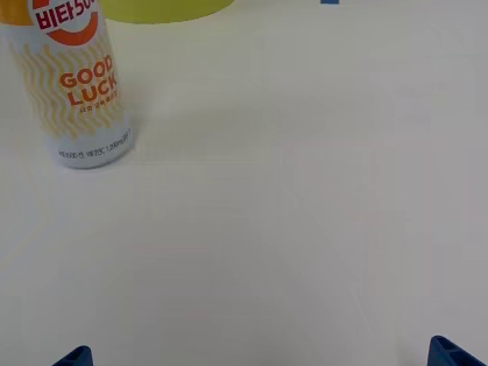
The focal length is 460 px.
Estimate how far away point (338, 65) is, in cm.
36.2
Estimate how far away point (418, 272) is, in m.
0.21
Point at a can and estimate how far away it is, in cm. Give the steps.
Position in the image: (64, 28)
Edge pixels: (6, 38), (102, 14)
Span in the image = sqrt((102 - 6)^2 + (38 - 14)^2) = 99 px
Real span: about 4.7 cm
Distance from the camera = focal length * real span / span in the image = 460 * 4.7 / 99 = 21.8 cm
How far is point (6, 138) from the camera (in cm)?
30.2
